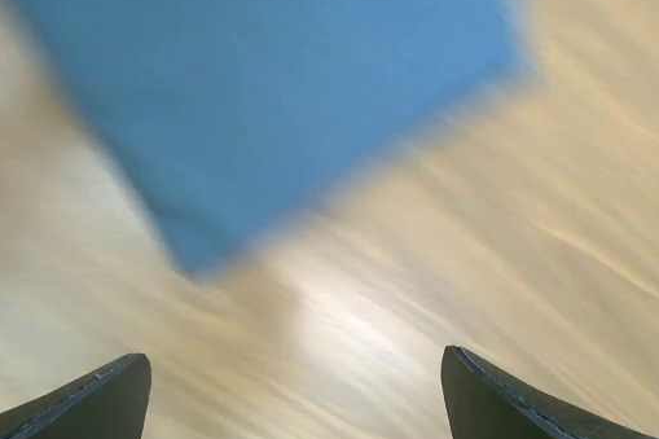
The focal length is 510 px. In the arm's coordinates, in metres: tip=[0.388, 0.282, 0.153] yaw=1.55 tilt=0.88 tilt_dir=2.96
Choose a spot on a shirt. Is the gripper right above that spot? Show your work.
Shirt: at (272, 96)
Spot straight below the gripper: (259, 330)
Error right in the picture ~ 0.009 m
Error up in the picture ~ 0.120 m
Picture right, in the arm's axes = (cos(yaw), sin(yaw)) = (cos(1.55), sin(1.55)) = (0.021, 1.000)
Picture up, in the arm's axes = (-sin(yaw), cos(yaw)) = (-1.000, 0.021)
Move = error right * picture right + error up * picture up = 0.009 * (0.021, 1.000) + 0.120 * (-1.000, 0.021) = (-0.120, 0.012) m
New position = tip + move = (0.388, 0.282) + (-0.120, 0.012) = (0.268, 0.294) m
Distance to move = sqrt((-0.120)**2 + 0.012**2) = 0.121 m
Lined up (within 0.02 m)? 0.121 >= 0.02, so no
